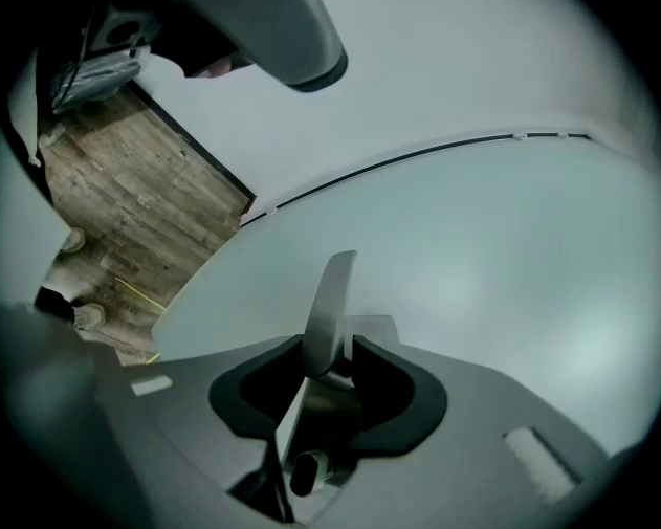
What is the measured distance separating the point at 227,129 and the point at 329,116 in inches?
22.65

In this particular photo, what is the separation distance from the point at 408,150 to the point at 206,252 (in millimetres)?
1170

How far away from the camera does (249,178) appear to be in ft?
3.09

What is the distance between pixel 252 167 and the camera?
0.84m

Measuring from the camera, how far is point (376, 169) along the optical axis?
0.61 meters

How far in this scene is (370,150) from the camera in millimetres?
612

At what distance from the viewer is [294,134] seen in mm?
643

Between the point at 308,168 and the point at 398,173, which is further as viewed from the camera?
the point at 308,168

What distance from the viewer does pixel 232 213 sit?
95.2cm

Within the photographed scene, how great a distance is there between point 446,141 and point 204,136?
1.32m

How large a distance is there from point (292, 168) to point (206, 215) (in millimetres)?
597

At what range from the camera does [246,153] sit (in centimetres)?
75.2

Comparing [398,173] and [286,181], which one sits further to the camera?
[286,181]

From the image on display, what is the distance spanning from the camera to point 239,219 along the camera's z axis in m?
1.00

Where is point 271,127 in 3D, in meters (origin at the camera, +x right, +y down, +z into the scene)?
(-0.296, -0.690, 0.614)

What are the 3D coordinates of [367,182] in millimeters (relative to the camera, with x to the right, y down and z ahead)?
(151, -338, 598)

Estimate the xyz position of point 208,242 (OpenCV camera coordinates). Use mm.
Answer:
(-734, -131, 811)

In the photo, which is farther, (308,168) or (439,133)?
(308,168)

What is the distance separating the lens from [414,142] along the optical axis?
1.706 ft

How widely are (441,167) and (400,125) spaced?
24.7 centimetres

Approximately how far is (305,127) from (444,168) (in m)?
0.63
